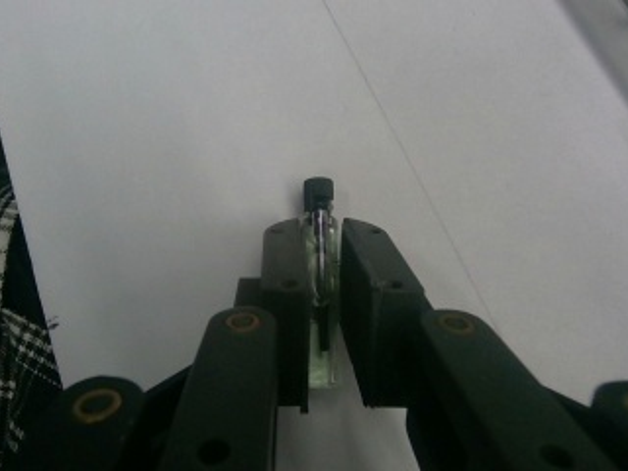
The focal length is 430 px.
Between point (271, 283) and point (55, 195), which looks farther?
point (55, 195)

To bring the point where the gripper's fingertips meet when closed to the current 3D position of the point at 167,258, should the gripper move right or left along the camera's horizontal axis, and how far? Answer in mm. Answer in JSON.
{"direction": "left", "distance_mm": 40}

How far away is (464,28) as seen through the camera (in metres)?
0.130

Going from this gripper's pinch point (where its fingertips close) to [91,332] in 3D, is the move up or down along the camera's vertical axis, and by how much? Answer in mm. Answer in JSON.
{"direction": "down", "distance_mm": 18}

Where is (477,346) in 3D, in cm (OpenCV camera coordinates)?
(2.5, 1.7, 6.6)

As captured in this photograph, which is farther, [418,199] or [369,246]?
[418,199]

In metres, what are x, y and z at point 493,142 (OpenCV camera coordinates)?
(0.050, -0.026, 0.122)

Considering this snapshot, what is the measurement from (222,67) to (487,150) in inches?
3.17

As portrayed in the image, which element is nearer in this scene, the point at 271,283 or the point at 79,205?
the point at 271,283

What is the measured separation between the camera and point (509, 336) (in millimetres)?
110

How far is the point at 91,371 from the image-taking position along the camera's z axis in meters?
0.108

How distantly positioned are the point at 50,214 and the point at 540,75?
147 mm

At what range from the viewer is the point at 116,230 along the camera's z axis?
0.381 feet

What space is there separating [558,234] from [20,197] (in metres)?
0.150

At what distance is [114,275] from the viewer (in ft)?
0.372

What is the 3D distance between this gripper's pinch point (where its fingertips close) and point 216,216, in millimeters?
31

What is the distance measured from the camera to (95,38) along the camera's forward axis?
0.130 m

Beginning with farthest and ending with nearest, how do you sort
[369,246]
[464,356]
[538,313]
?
[538,313], [369,246], [464,356]

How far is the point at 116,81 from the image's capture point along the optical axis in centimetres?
12.7

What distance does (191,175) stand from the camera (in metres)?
0.120

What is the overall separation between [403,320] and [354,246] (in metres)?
0.019

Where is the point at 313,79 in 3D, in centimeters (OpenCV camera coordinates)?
(0.0, -4.6, 12.7)

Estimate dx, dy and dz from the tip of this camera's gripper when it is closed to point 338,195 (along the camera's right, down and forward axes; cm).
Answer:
(0.6, -2.0, 0.5)

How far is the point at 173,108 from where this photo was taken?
0.409 ft

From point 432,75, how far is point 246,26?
0.059 metres

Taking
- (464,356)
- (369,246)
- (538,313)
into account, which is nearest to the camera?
(464,356)

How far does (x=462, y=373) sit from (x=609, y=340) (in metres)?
0.073
